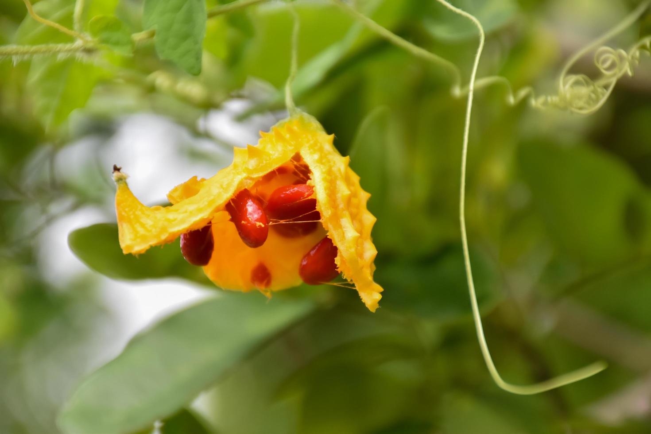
**From the camera's point of view, is the red seed at 249,218 or the blurred green leaf at 129,265 farther away? Tell me briefly.**
That would be the blurred green leaf.

**the red seed at 249,218 how wide
In centimetres, please. Tell me briefly.**
It's about 0.7 cm across.

**What is the true length of the red seed at 249,218, not its size in pixels? In centimetres, please. Tell me briefly.**
It measures roughly 1.3 cm.

